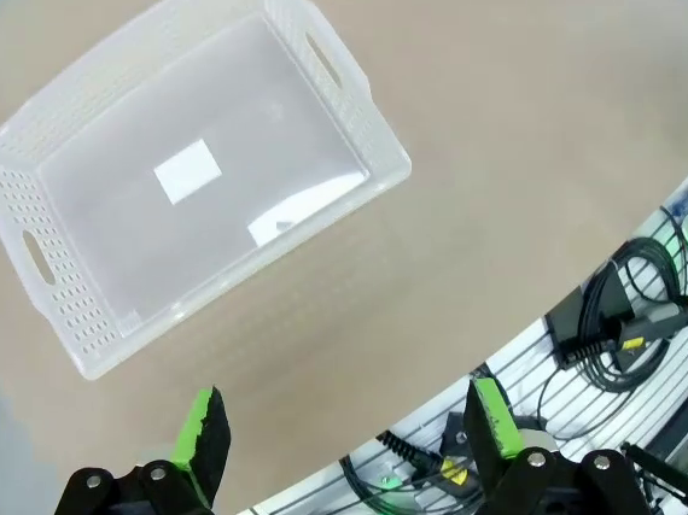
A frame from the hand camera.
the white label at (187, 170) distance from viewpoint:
35 centimetres
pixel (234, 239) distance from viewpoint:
36 centimetres
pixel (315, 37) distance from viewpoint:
29 centimetres
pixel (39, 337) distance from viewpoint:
34 centimetres
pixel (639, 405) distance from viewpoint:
56 centimetres
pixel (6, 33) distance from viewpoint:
32 centimetres
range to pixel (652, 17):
39 centimetres
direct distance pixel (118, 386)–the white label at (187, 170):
21 centimetres
